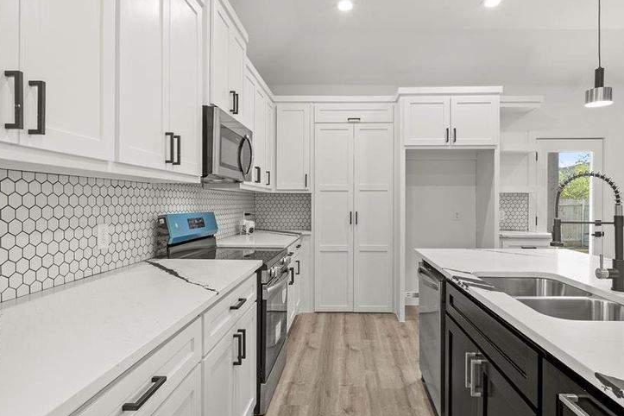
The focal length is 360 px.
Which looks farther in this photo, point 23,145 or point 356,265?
point 356,265

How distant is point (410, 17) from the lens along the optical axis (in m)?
3.38

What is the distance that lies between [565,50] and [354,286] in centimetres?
355

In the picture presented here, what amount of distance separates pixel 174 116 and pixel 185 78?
0.77 feet

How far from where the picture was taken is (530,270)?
1696 millimetres

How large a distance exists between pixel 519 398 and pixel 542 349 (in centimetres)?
23

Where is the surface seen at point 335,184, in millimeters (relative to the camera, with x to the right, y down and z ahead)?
(282, -274, 4076)

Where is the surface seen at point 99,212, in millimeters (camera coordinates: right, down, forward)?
(-984, 21, 1757)

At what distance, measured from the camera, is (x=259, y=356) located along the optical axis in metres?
2.13

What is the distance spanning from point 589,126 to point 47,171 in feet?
17.4

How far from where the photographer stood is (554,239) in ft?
4.69

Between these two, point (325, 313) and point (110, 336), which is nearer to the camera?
point (110, 336)

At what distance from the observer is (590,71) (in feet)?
12.9

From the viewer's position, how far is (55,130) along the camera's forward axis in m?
1.05

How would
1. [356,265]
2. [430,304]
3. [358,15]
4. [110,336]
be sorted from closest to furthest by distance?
[110,336]
[430,304]
[358,15]
[356,265]

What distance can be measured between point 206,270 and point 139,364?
0.92 meters

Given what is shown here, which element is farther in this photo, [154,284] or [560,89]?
[560,89]

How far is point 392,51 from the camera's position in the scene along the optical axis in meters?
3.93

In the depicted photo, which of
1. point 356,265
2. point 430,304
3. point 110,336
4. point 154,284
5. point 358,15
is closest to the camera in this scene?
point 110,336

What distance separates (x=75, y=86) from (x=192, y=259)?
4.08ft

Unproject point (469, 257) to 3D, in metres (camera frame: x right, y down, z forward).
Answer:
(0.99, 0.31, 2.15)

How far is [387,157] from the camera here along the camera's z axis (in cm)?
398

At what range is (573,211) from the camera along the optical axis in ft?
14.0
